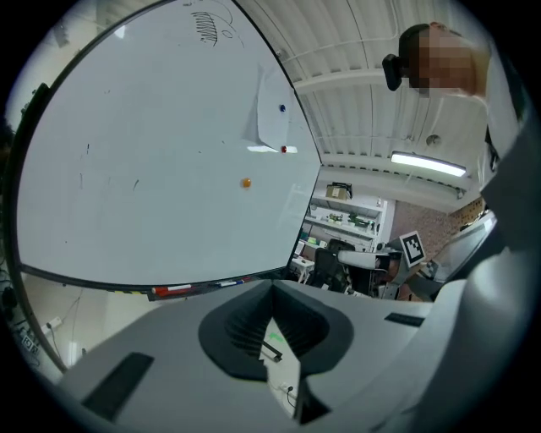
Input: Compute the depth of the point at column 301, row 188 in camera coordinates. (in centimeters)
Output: Depth: 78.2cm.
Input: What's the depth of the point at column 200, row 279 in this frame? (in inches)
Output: That's 14.0in.
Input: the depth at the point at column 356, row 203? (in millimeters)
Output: I'd estimate 1911mm.
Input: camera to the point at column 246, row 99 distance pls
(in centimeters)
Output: 30.8cm, roughly.
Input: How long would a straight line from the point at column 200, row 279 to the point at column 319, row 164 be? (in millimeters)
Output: That's roughly 1067mm.
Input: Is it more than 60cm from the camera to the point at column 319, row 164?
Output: yep
